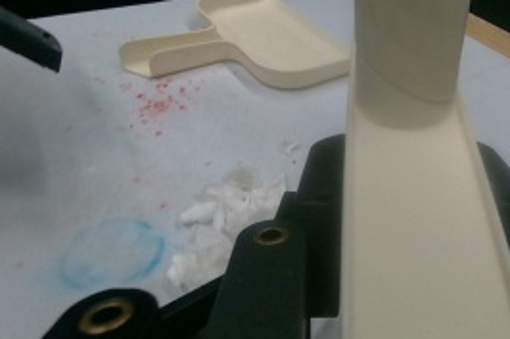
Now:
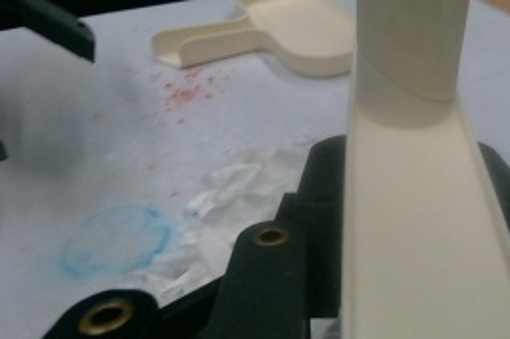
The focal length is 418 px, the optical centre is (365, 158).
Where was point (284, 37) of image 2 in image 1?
[250, 47]
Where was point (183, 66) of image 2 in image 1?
[153, 76]
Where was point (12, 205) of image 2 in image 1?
out of view
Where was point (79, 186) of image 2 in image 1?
[64, 200]
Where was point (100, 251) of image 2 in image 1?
[98, 264]
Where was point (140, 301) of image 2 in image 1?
on the gripper
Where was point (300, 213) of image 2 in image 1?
on the gripper
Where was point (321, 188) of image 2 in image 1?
on the gripper
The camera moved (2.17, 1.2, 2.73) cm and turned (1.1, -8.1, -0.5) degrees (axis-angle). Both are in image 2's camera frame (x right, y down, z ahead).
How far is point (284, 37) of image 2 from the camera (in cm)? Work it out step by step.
Match in image 1: (250, 47)
Lens distortion: small
Corrected for the turn = (250, 47) rotated by (-1.1, 8.1, 0.5) degrees = (313, 58)
Disparity in x = 313 - 284 = 29 px
Pixels from centre = 313 - 365 = -52 px
Depth = (focal length · move right - pixels from centre · move ahead) / disparity = (418 · 2.17 - (-52) · 2.73) / 29 = (907.06 - (-141.96)) / 29 = 1049.02 / 29 = 36.2 cm
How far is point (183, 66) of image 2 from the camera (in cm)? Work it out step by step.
Match in image 1: (153, 76)
Lens distortion: small
Corrected for the turn = (153, 76) rotated by (-1.1, 8.1, 0.5) degrees = (224, 87)
Disparity in x = 224 - 183 = 41 px
Pixels from centre = 224 - 365 = -141 px
Depth = (focal length · move right - pixels from centre · move ahead) / disparity = (418 · 2.17 - (-141) · 2.73) / 41 = (907.06 - (-384.93)) / 41 = 1291.99 / 41 = 31.5 cm
